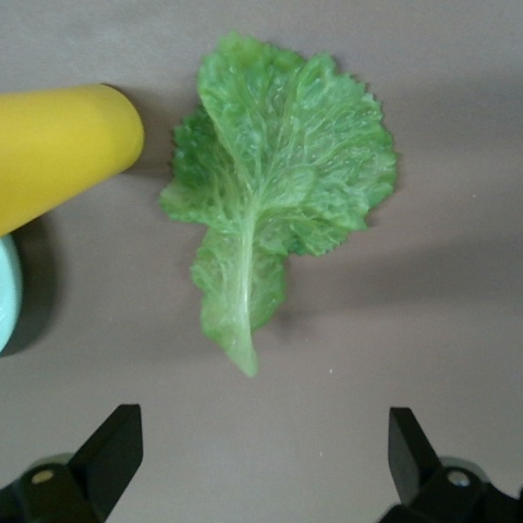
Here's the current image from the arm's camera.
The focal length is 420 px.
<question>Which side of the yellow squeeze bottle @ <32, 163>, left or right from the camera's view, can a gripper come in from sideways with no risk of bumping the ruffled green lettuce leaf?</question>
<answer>left</answer>
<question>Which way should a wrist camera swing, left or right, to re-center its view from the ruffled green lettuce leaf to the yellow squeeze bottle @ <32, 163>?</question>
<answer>left</answer>
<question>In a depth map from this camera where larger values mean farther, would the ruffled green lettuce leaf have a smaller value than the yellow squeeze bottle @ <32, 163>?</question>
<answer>no</answer>
